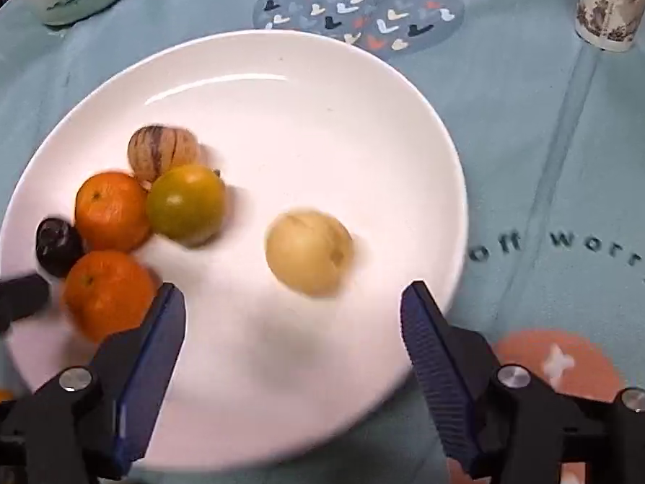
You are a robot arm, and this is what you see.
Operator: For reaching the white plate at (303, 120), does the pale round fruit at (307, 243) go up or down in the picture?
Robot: up
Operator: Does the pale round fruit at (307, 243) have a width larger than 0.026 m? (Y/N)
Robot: Y
